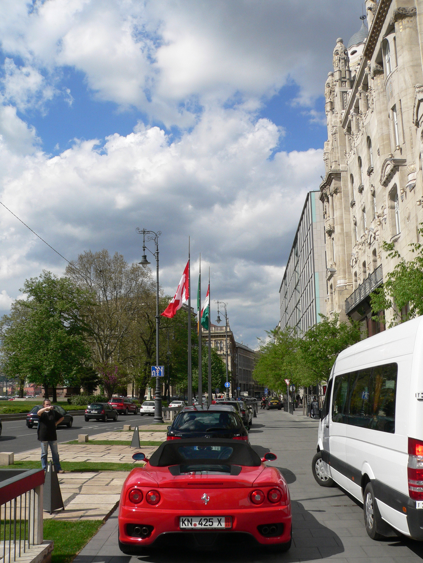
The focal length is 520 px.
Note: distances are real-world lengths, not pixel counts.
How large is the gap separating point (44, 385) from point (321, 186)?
107 feet

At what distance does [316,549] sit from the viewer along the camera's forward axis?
5836 millimetres

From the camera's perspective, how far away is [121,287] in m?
50.2

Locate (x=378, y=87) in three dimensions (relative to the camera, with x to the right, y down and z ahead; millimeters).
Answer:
(10089, -11705, 31625)

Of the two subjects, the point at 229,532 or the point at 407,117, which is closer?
the point at 229,532

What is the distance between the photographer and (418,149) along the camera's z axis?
23.6 metres

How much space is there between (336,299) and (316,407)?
3112 cm

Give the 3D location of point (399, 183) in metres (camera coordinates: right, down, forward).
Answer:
(9.31, -4.85, 26.00)

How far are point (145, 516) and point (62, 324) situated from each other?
48660 mm

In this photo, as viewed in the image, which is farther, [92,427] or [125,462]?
[92,427]

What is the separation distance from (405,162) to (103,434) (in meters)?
19.3

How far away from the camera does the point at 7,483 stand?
4145 mm

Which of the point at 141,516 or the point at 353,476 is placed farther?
the point at 353,476

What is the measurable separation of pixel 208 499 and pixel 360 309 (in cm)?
3255

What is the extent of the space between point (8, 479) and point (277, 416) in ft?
139

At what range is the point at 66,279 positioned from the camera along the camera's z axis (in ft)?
164

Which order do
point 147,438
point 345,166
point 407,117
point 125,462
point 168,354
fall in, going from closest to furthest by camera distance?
1. point 125,462
2. point 147,438
3. point 407,117
4. point 345,166
5. point 168,354

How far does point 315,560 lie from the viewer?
541cm

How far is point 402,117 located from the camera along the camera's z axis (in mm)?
25719

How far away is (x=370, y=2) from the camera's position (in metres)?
36.2

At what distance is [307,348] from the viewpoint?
30875mm

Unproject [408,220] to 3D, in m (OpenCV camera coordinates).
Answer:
(9.15, -2.84, 24.36)

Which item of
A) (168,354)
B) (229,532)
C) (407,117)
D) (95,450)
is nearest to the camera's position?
(229,532)
